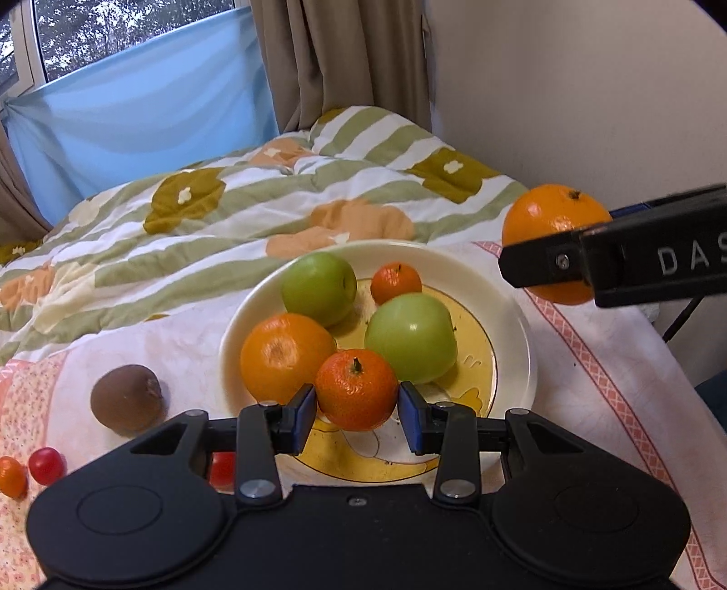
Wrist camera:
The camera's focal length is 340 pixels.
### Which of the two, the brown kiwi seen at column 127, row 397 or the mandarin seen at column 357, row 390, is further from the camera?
the brown kiwi

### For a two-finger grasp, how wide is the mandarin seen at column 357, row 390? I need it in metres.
0.035 metres

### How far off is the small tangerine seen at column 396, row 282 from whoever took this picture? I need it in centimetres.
23.6 centimetres

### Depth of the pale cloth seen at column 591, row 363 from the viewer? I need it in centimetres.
21.1 centimetres

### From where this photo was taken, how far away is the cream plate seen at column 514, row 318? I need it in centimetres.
20.8 centimetres

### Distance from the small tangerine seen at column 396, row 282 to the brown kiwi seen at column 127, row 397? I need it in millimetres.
207 millimetres

